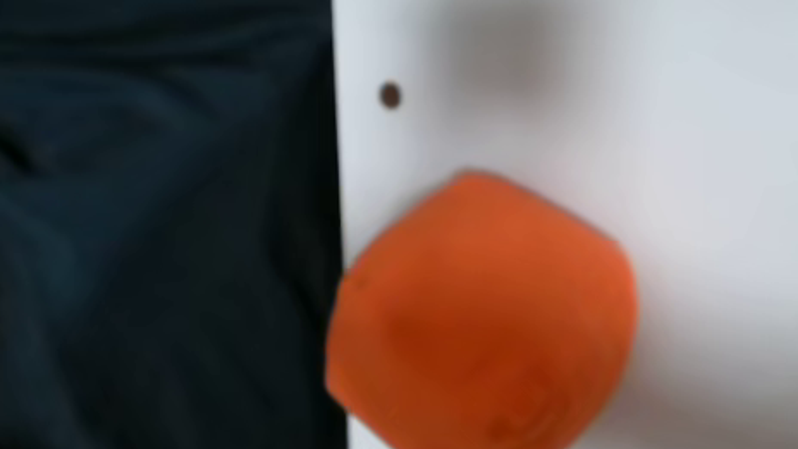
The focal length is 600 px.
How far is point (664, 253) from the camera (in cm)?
16.4
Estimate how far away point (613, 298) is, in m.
0.160
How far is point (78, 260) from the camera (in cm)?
26.3
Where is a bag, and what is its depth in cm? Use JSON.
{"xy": [480, 336], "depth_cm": 13.6}
